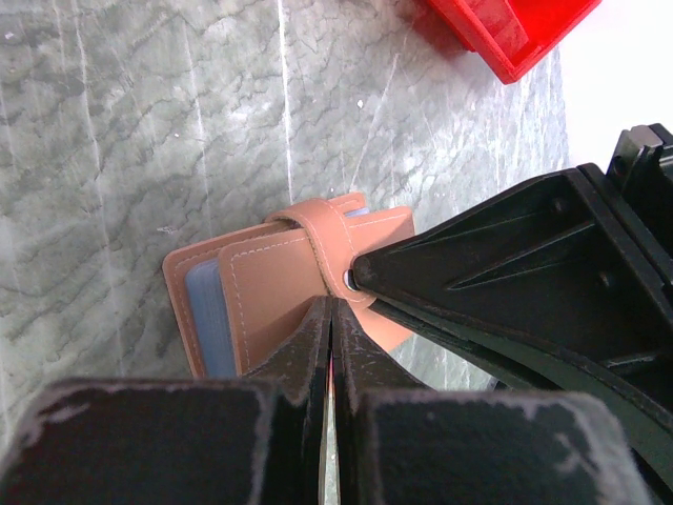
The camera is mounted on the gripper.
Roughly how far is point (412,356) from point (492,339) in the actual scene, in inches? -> about 5.2in
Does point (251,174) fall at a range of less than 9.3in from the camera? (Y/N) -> Y
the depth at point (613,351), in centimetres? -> about 11.0cm
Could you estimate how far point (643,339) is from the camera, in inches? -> about 4.2in
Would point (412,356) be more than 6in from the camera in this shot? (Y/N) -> Y
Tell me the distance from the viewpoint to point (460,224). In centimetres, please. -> about 14.5cm
